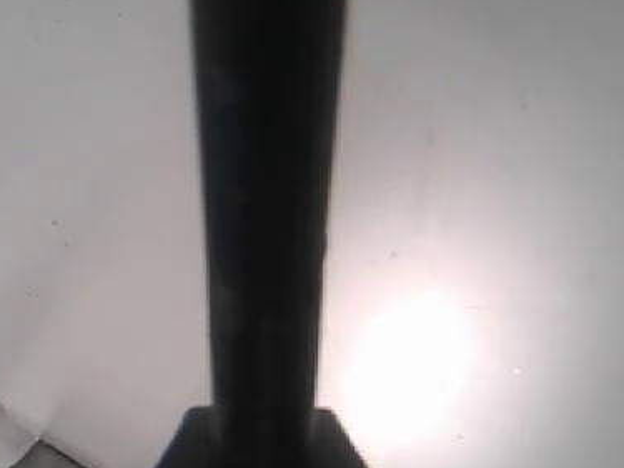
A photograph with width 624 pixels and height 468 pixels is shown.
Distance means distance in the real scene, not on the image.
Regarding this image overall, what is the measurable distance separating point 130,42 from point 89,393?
367mm

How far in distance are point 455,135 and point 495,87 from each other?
0.016 metres

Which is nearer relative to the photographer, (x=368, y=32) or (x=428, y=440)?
(x=368, y=32)

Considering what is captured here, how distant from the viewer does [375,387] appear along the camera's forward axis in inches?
10.04

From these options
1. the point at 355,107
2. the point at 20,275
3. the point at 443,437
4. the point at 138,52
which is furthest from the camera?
the point at 20,275

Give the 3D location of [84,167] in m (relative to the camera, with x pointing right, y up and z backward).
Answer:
(-0.069, 0.020, -0.244)

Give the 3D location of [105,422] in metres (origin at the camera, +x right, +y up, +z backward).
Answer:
(-0.141, -0.129, -0.550)

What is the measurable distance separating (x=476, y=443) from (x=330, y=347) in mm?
52

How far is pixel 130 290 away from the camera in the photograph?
1.013 ft

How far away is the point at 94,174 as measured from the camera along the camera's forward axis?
24.4 centimetres

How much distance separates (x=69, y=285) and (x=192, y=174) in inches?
6.26

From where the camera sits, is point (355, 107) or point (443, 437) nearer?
point (355, 107)

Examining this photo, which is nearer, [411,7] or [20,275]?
[411,7]

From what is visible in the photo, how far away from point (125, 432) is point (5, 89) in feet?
1.155

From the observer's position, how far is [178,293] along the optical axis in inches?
11.18

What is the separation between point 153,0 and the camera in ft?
0.540

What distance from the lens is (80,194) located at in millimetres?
261

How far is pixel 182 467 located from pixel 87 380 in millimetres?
403

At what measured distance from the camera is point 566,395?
0.199 metres

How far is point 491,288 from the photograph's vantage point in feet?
0.594

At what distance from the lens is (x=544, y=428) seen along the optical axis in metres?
0.218

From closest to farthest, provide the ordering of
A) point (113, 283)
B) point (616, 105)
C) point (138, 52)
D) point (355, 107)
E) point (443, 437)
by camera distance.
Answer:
point (616, 105) < point (355, 107) < point (138, 52) < point (443, 437) < point (113, 283)

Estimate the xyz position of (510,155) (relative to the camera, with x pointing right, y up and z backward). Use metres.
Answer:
(0.034, 0.014, -0.147)
